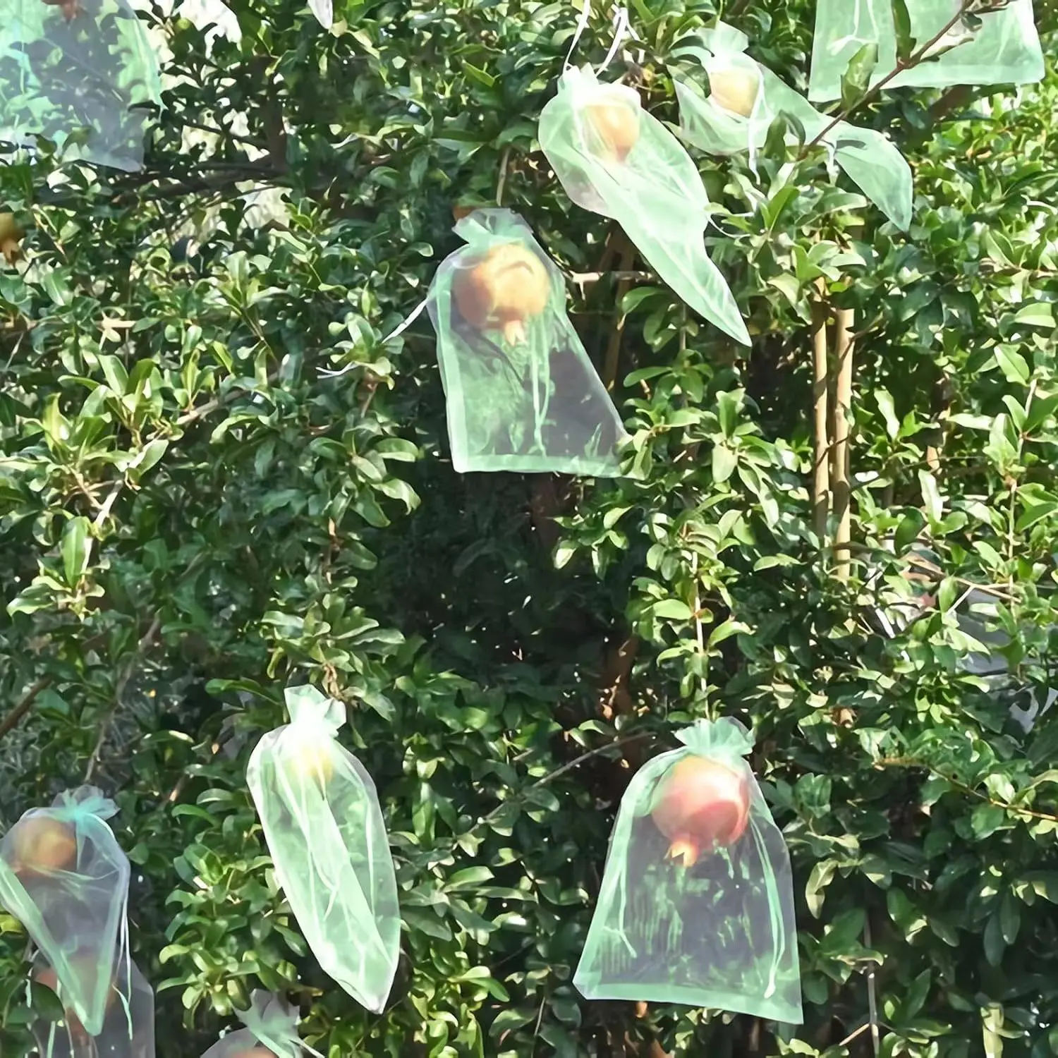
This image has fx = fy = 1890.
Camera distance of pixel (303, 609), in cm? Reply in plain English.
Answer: The distance from the camera to pixel (303, 609) is 160.1 cm.
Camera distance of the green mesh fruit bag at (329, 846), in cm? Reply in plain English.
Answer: The distance from the camera to the green mesh fruit bag at (329, 846) is 153.1 cm.
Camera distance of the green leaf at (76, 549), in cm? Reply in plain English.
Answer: The distance from the camera to the green leaf at (76, 549) is 159.0 cm.
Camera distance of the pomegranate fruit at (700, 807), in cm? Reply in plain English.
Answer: The distance from the camera to the pomegranate fruit at (700, 807) is 150.6 cm.
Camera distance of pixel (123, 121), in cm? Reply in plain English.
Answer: The distance from the camera to pixel (123, 121) is 192.5 cm.
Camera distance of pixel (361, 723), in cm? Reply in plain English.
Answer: The distance from the camera to pixel (361, 723) is 167.0 cm.
